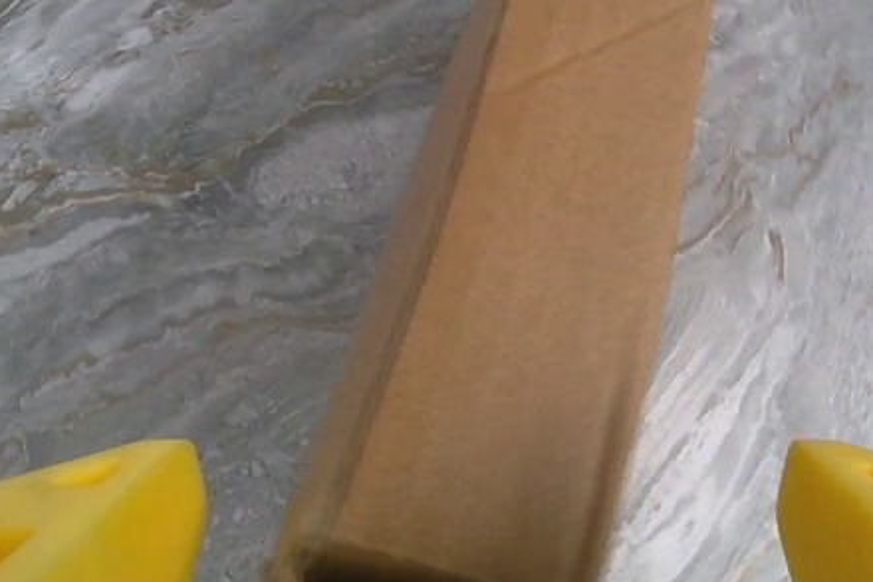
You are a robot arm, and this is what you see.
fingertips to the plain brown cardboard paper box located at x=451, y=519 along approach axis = 0.5 inches
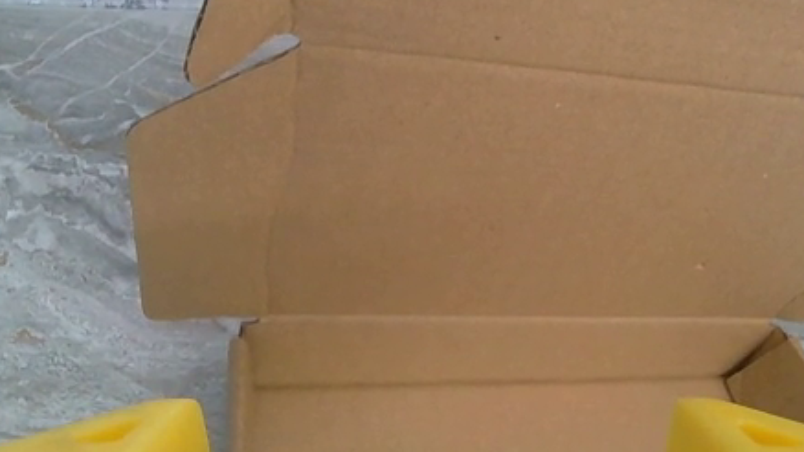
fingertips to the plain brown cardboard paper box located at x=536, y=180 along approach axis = 6.4 inches
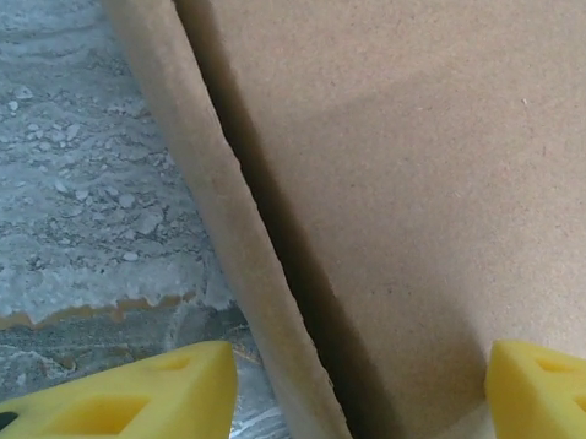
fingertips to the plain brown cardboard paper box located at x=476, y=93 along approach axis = 1.4 inches
